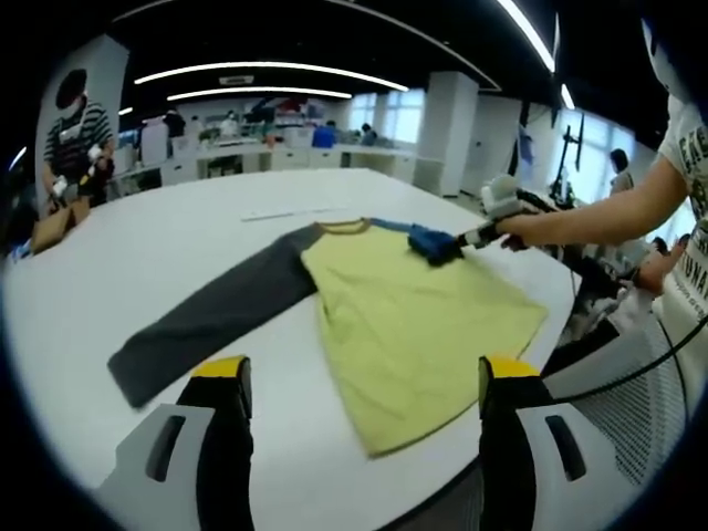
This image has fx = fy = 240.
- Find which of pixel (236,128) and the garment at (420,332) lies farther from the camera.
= pixel (236,128)
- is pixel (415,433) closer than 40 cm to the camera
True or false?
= true
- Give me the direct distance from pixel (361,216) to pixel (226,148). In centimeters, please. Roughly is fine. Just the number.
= 243
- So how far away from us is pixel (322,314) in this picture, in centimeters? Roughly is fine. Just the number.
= 28
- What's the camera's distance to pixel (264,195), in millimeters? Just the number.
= 675
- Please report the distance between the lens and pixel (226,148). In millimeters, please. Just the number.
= 2079
